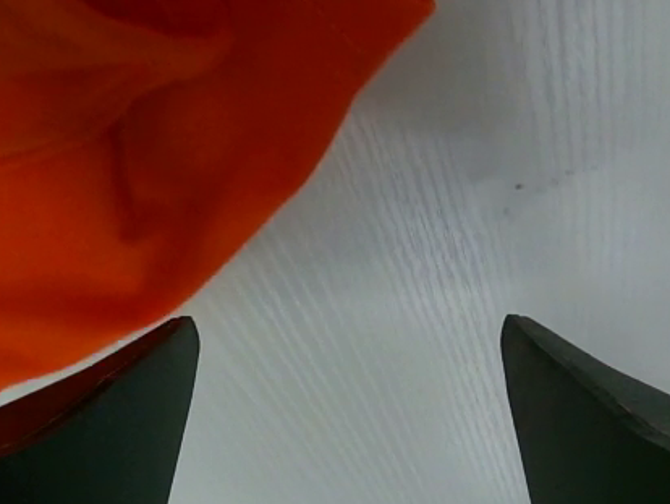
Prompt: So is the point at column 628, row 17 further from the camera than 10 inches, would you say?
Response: no

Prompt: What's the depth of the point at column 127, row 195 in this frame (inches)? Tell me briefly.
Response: Maybe 6.2 inches.

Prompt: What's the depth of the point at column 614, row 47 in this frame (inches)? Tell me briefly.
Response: I'd say 5.2 inches.

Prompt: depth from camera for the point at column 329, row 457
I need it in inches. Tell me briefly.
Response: About 9.6 inches from the camera.

